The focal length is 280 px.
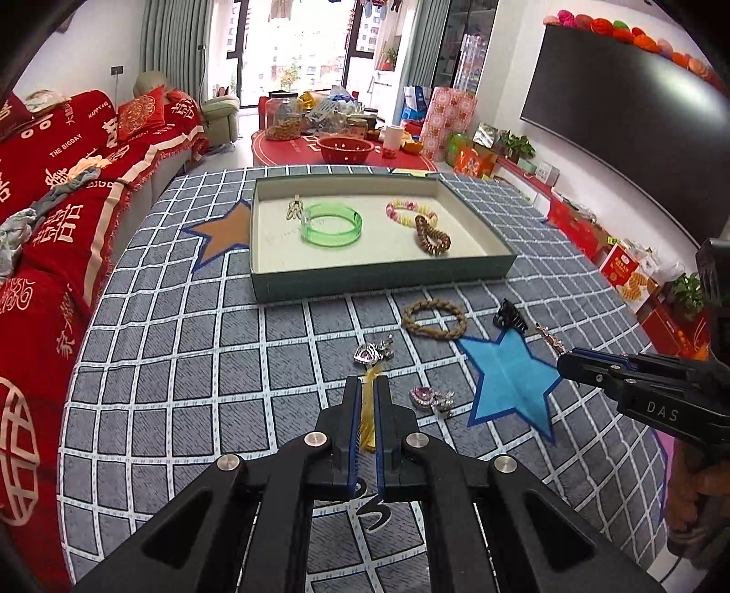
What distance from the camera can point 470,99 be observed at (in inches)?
73.31

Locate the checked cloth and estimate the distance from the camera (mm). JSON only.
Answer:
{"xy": [183, 366], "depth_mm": 182}

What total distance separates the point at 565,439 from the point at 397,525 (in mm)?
161

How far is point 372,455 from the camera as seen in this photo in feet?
0.538

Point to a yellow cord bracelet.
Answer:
[367, 422]

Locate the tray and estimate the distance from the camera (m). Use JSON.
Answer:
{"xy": [378, 278], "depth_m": 0.252}

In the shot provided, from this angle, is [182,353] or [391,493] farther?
[182,353]

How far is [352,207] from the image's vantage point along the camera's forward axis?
1.186ft

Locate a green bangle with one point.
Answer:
[333,223]

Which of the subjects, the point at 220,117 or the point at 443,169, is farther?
the point at 443,169

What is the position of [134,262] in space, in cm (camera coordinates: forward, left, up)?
(24.3, 27.5, 5.8)

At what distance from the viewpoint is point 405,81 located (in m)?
2.438

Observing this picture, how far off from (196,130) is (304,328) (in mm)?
2123

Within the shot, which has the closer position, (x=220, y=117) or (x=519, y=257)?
(x=519, y=257)

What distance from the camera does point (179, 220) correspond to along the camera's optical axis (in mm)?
309

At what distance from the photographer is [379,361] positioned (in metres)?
0.213

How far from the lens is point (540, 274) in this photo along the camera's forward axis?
33.9 cm

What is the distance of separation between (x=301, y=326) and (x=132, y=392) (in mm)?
156

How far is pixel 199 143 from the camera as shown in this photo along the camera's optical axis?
61.59 inches

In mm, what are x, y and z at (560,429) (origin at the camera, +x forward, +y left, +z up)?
(187, -166, -101)

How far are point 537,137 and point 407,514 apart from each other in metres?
2.646
